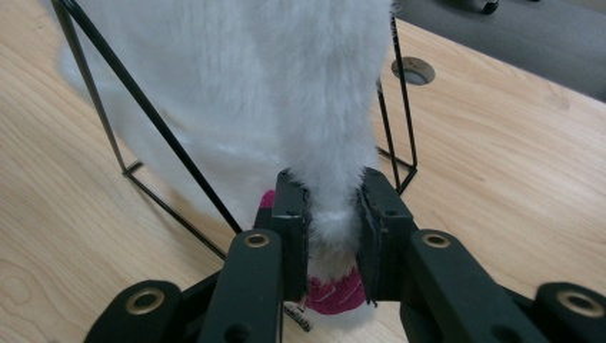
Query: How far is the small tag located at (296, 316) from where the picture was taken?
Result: 20.3 centimetres
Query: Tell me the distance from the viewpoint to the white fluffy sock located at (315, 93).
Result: 8.5 centimetres
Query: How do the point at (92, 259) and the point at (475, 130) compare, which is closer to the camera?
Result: the point at (92, 259)
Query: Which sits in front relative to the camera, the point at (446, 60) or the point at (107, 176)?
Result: the point at (107, 176)
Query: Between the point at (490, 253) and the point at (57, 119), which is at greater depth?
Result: the point at (57, 119)
